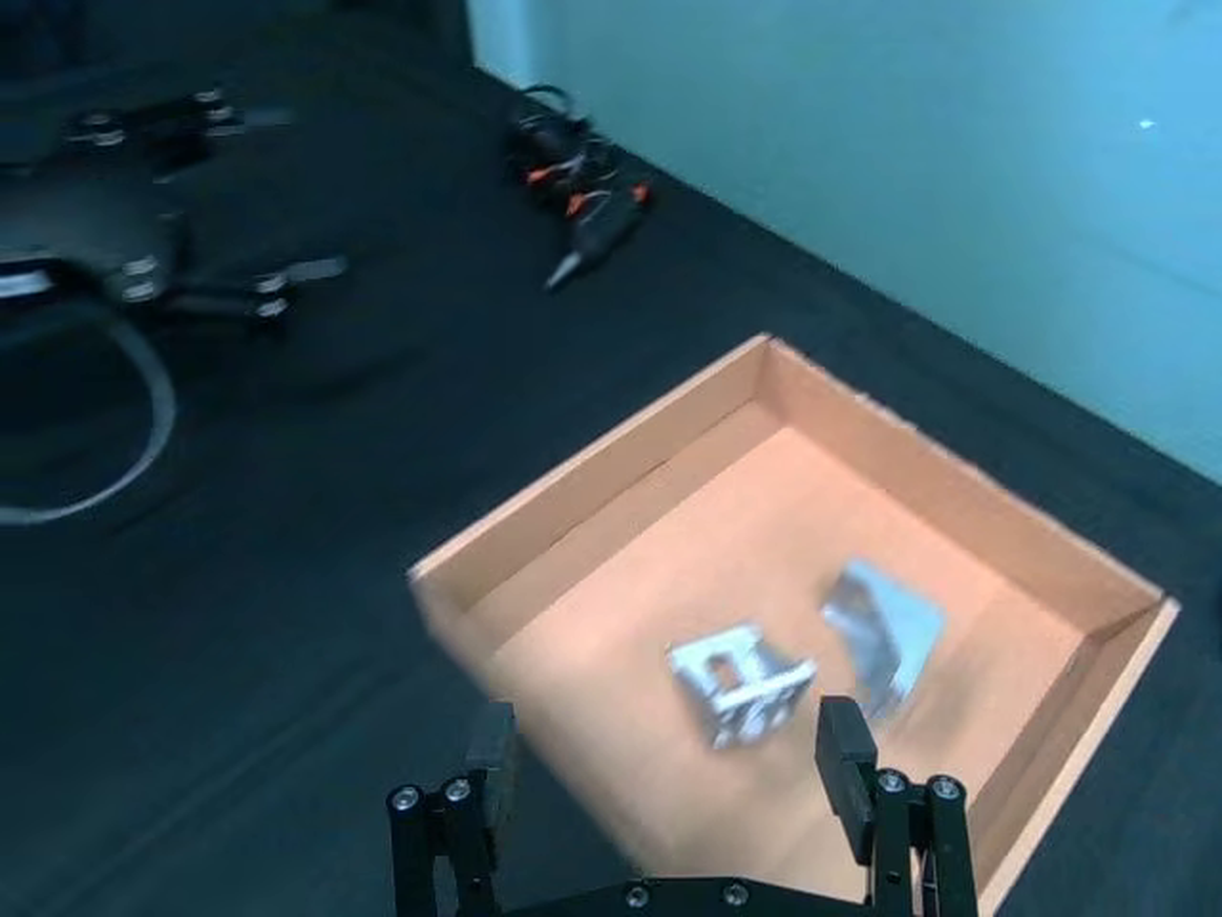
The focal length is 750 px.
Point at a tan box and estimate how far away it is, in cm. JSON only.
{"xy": [715, 514], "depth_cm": 33.8}
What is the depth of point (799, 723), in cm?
27.7
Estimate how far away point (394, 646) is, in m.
0.29
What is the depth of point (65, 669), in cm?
27.5
